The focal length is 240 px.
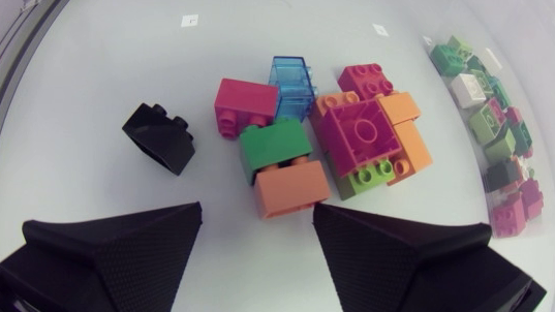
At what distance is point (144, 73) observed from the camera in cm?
15.2

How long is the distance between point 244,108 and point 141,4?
20.3 centimetres

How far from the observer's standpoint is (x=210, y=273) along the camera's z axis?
0.372 ft

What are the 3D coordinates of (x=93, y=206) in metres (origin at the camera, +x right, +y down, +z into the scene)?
(-0.115, 0.033, 0.113)

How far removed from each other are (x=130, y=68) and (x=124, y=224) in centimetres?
14.9

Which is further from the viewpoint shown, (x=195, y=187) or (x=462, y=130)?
(x=462, y=130)

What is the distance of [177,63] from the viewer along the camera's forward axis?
0.159 m

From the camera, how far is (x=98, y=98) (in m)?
0.139

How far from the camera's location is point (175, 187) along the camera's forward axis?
0.418ft

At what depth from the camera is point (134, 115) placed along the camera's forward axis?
0.106 m

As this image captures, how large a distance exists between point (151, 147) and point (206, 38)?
11.8 centimetres

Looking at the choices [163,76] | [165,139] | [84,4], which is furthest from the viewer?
[84,4]

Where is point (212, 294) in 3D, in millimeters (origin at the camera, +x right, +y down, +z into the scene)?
(-34, 77, 109)

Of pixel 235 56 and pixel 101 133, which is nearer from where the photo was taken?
pixel 101 133

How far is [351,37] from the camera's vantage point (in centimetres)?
20.0

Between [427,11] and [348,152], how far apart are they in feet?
1.176

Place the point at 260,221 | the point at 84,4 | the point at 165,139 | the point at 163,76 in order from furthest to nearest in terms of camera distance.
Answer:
1. the point at 84,4
2. the point at 163,76
3. the point at 260,221
4. the point at 165,139

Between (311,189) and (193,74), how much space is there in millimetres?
118

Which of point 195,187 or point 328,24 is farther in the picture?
point 328,24

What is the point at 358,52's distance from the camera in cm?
19.2

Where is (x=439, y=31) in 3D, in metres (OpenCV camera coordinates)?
(0.183, -0.134, 0.187)

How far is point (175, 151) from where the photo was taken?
0.361 ft

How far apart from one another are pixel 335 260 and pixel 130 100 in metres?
0.162
